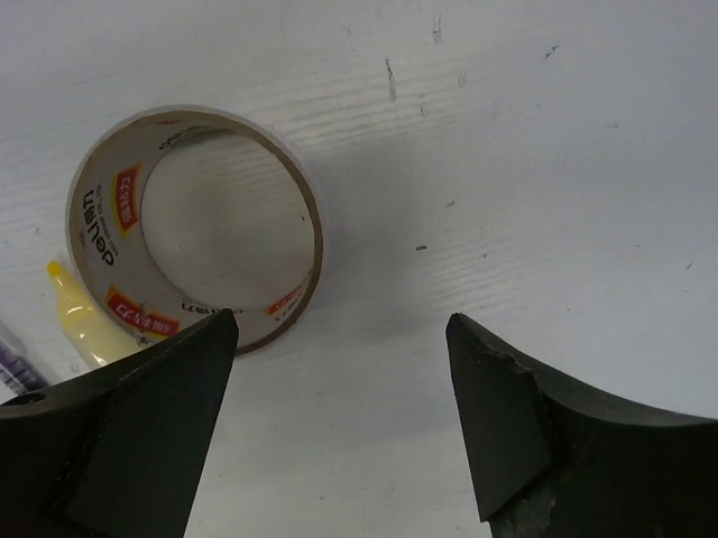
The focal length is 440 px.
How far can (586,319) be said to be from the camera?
0.202 meters

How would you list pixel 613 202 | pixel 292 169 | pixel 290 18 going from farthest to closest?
pixel 613 202, pixel 290 18, pixel 292 169

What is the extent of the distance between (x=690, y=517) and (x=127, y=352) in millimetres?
194

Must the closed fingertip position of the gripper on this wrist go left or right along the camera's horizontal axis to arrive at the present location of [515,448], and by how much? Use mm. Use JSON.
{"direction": "right", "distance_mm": 37}

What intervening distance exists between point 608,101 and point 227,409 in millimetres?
215

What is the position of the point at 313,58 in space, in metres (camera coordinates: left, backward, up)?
(0.018, -0.172, 0.085)

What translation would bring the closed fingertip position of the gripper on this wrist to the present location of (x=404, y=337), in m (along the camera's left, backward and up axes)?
(-0.027, -0.052, -0.012)

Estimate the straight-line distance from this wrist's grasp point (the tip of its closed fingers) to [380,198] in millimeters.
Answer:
63

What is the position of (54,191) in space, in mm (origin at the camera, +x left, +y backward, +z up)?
(127, -180, 35)

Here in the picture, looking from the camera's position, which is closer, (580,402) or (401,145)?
(580,402)

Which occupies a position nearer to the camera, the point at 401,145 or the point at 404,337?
the point at 401,145

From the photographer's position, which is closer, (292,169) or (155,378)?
(155,378)

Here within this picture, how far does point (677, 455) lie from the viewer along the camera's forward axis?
0.047 m

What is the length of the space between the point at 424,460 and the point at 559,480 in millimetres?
161

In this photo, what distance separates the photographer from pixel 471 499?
224 millimetres

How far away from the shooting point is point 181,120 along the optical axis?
13.7 centimetres

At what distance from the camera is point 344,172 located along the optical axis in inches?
7.19

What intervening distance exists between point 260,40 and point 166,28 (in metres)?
0.036

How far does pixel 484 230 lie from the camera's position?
19.0 cm

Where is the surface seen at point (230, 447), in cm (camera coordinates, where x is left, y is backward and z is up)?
(6.3, -21.2, -8.4)

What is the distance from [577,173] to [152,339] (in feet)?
0.591

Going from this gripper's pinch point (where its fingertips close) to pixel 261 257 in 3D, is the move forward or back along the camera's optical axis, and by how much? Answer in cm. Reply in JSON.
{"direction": "forward", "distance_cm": 4.1}

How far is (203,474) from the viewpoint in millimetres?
215

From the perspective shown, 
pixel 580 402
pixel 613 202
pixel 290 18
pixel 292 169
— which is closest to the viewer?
pixel 580 402

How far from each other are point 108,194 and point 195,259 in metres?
0.046

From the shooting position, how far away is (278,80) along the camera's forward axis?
17.3 centimetres

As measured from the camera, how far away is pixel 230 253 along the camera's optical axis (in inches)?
7.46
